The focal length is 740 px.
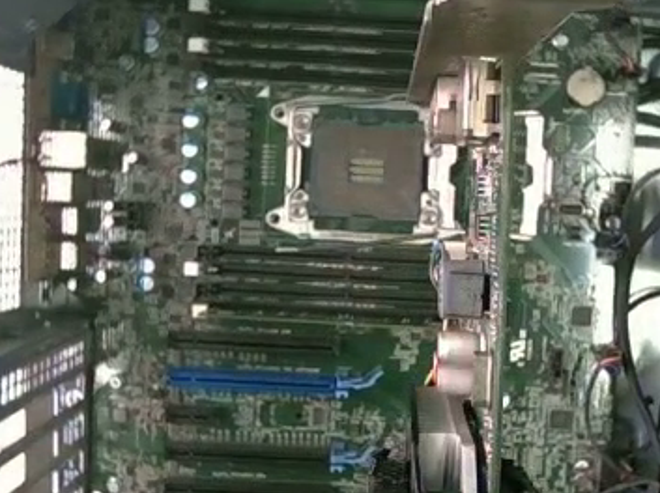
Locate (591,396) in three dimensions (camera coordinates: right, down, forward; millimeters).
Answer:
(144, 83, 390)

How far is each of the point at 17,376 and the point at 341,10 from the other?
0.23m

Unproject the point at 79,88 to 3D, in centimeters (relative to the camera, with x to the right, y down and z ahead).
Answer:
(-12.9, -8.2, 40.0)

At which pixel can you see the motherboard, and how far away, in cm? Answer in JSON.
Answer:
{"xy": [281, 288], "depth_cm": 39.9}

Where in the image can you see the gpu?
(503, 81)

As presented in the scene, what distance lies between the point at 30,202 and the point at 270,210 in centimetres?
11.6

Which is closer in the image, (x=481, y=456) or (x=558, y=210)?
(x=481, y=456)

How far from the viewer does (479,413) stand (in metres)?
0.14

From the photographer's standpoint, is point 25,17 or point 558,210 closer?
point 25,17

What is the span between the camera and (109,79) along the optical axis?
0.40 metres

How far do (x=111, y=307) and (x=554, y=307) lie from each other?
0.24m

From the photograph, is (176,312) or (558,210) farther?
(176,312)

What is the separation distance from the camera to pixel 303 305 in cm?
39.9

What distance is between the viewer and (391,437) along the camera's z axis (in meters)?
0.40

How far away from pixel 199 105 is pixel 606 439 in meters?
0.29

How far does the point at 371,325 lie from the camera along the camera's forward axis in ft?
1.30

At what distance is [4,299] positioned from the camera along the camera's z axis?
1.176 ft

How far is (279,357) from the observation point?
40.2 cm

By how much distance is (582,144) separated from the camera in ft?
1.25
